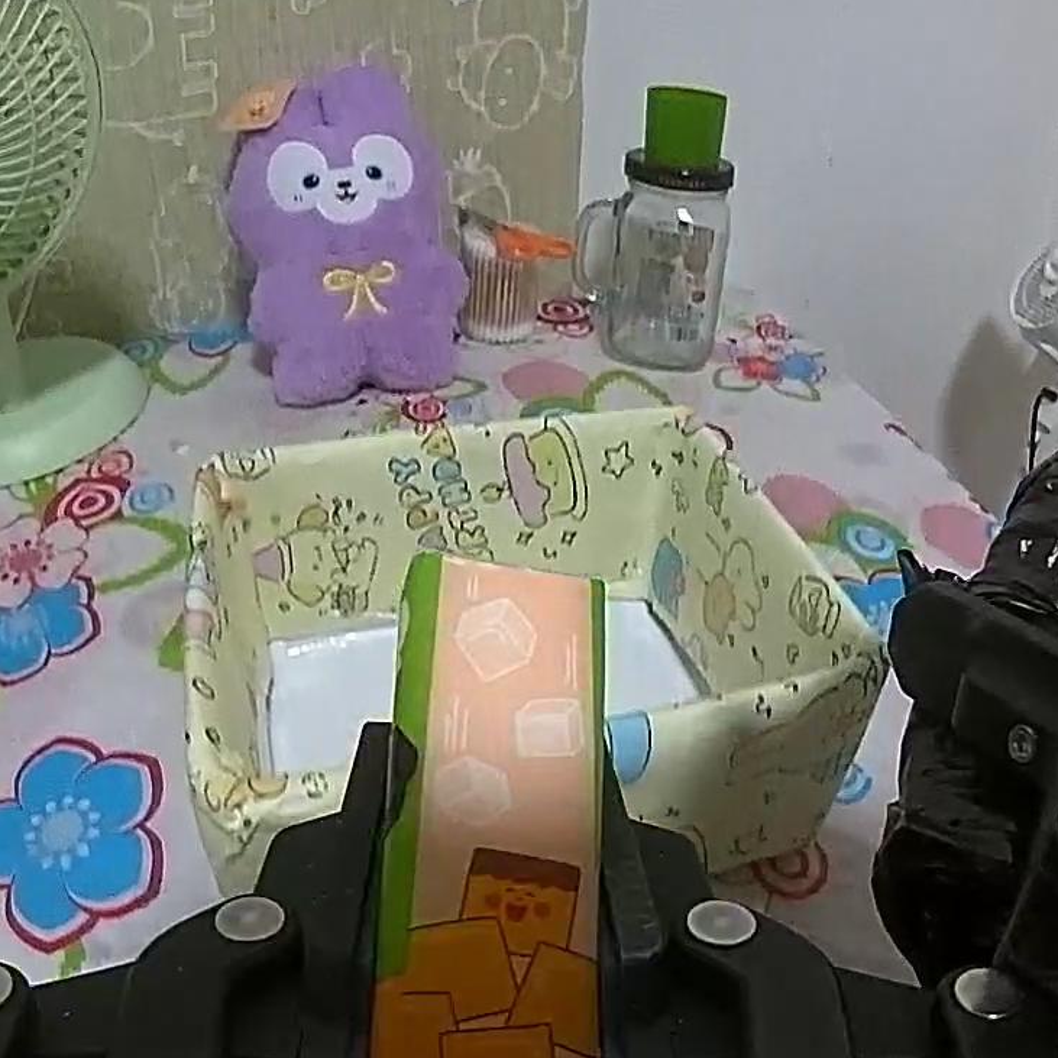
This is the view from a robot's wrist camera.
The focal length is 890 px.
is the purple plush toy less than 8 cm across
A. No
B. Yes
A. No
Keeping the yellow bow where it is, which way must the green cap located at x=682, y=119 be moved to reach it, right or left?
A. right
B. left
B. left
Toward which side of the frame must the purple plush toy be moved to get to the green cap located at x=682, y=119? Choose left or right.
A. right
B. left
A. right
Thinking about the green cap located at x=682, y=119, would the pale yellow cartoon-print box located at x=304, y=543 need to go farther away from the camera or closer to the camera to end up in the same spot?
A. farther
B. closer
A. farther
